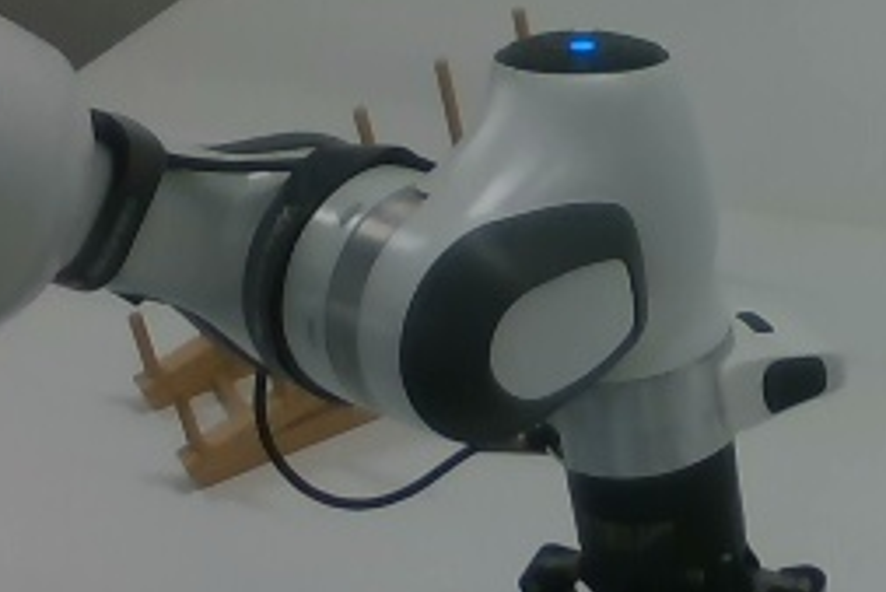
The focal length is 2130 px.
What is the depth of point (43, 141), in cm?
61.7
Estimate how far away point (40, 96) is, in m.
0.62
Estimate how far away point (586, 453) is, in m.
0.88
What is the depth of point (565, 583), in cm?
96.6
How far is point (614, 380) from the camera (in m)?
0.85
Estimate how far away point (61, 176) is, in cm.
62.5
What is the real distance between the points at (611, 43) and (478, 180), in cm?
8.1
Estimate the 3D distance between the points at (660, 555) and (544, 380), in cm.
14.4
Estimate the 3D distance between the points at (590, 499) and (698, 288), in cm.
10.6
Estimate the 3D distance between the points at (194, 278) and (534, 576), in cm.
22.8
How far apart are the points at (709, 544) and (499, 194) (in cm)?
20.5
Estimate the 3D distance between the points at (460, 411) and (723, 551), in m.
0.18
